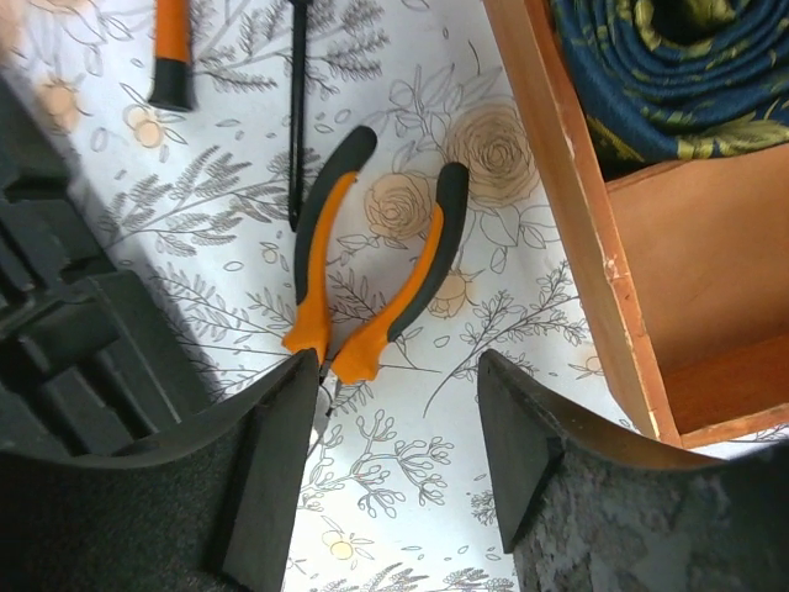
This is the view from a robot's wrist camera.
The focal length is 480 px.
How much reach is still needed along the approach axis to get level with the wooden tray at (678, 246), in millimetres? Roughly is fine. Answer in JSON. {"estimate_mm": 51}
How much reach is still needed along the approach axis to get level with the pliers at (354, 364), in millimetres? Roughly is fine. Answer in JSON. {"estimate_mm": 19}
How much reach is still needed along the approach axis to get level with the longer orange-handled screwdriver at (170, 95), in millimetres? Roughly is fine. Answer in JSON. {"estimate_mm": 88}
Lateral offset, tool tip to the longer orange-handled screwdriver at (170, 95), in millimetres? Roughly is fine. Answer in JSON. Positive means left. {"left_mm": 83}
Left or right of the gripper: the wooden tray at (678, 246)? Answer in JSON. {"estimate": "right"}
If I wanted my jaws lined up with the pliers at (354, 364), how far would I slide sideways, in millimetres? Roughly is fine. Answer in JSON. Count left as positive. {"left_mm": 16}
